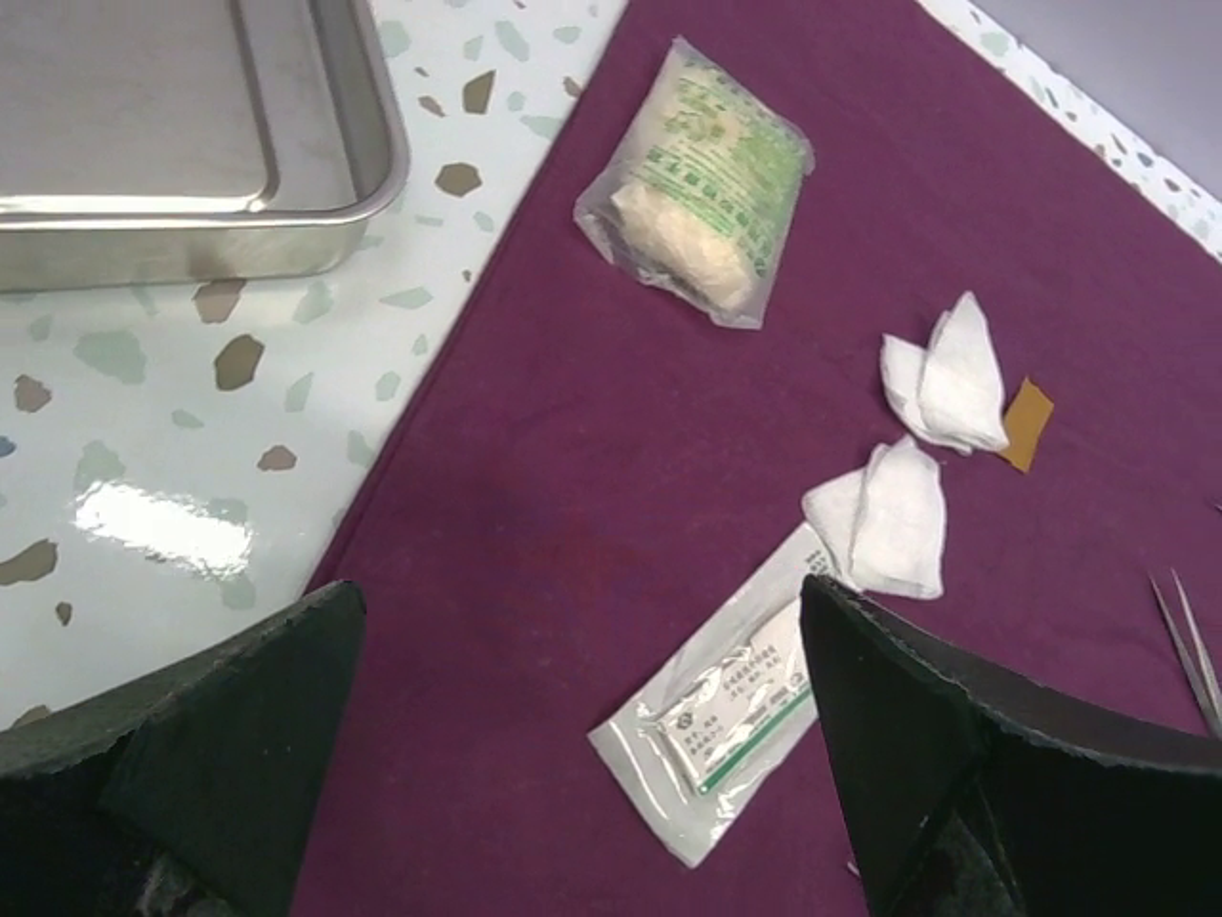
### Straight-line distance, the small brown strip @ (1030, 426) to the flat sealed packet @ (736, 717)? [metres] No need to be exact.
Just about 0.24 m.

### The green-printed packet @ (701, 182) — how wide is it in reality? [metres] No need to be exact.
0.08 m or so.

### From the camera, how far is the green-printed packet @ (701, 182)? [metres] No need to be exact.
It's roughly 0.30 m from the lens.

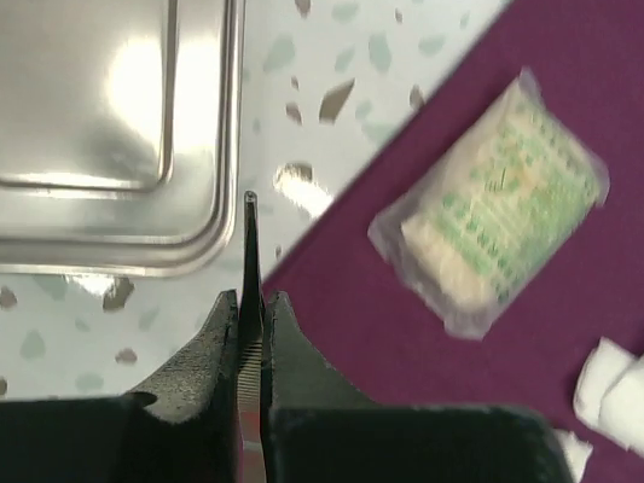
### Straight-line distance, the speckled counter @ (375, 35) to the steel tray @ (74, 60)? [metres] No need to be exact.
Just about 0.15 m.

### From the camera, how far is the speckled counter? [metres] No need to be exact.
It's roughly 0.25 m from the lens.

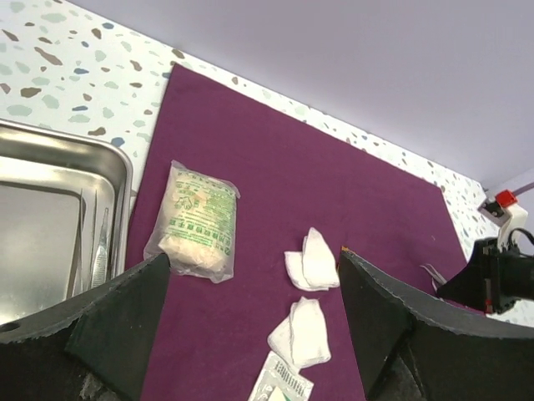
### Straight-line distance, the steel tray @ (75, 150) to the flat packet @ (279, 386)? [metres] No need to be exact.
Just about 0.30 m.

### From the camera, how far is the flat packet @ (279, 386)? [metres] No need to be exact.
It's roughly 0.31 m from the lens.

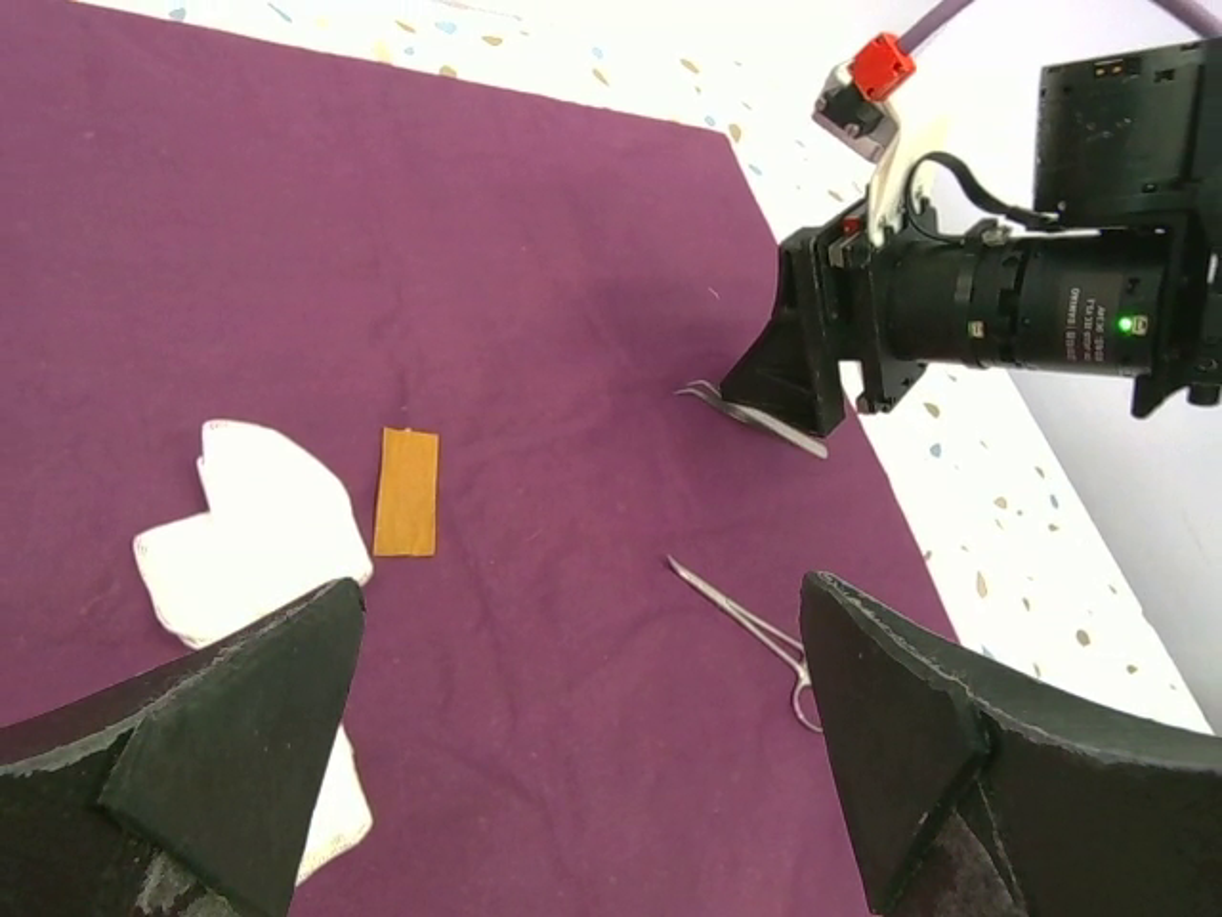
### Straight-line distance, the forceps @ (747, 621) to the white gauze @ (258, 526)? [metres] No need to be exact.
Just about 0.24 m.

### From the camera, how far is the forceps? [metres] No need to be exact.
It's roughly 0.39 m from the lens.

